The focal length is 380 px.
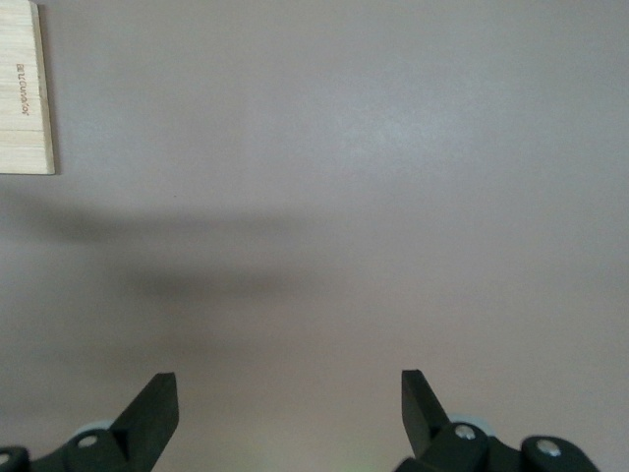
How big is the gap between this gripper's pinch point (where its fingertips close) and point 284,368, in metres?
0.493

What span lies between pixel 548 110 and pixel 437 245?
0.819 feet

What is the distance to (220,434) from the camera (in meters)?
0.654

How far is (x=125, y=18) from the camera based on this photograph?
53.7 cm

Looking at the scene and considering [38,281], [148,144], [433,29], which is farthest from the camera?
[38,281]

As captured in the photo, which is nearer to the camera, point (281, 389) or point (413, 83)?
point (413, 83)

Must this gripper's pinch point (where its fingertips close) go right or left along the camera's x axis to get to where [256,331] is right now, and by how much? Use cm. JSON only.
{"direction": "left", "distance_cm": 8.8}

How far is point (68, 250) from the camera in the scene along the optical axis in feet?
1.970

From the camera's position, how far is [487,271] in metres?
0.593

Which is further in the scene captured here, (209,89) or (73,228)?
(73,228)

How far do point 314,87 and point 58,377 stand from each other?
636 mm

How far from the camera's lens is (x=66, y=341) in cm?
62.9

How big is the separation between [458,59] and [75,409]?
32.90 inches

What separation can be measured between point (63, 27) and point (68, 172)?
8.13 inches

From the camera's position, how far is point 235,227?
23.22 inches

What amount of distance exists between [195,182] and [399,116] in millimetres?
320

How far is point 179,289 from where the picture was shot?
609 mm

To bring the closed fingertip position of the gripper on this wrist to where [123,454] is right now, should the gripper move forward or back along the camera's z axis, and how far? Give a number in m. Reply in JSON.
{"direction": "back", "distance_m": 0.067}

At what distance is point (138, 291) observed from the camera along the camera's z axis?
61.1cm

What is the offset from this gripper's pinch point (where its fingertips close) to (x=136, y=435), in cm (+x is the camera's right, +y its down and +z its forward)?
(-4.6, 0.2, -4.6)

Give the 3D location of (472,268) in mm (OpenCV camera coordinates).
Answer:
(242, 49, 592)

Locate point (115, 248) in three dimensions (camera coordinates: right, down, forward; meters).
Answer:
(-0.319, 0.017, 0.599)

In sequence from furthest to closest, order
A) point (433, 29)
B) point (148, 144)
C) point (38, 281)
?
point (38, 281)
point (148, 144)
point (433, 29)

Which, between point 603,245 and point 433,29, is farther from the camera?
point 603,245

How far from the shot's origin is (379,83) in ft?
1.788

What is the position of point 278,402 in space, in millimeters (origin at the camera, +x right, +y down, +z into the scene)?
(-65, 279, 641)

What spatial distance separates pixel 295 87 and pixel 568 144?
1.342 feet
